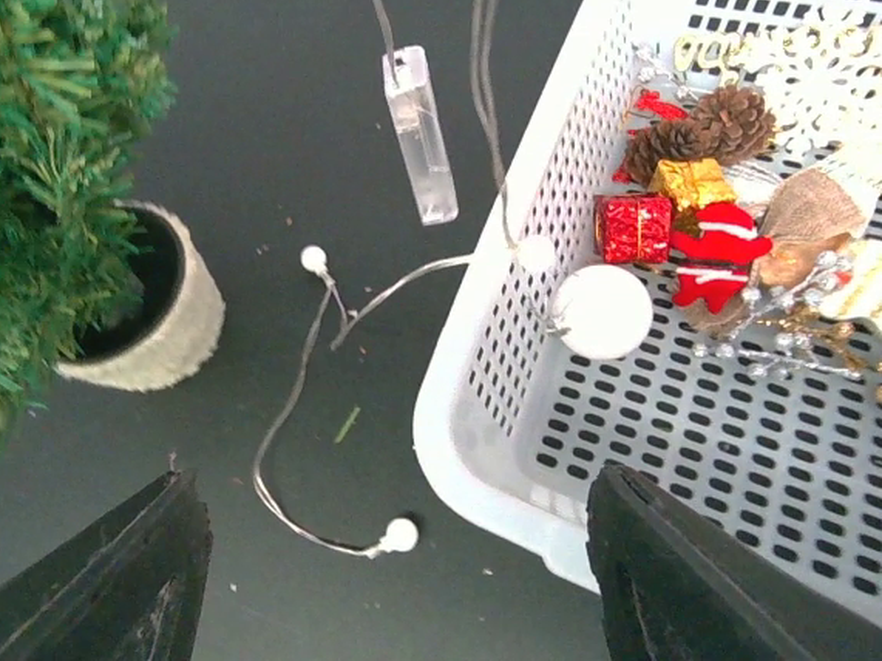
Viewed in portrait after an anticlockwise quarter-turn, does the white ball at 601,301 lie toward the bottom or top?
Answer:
top
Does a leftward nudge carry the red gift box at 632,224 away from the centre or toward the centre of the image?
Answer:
toward the centre
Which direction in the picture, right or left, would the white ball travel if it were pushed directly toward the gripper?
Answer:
left
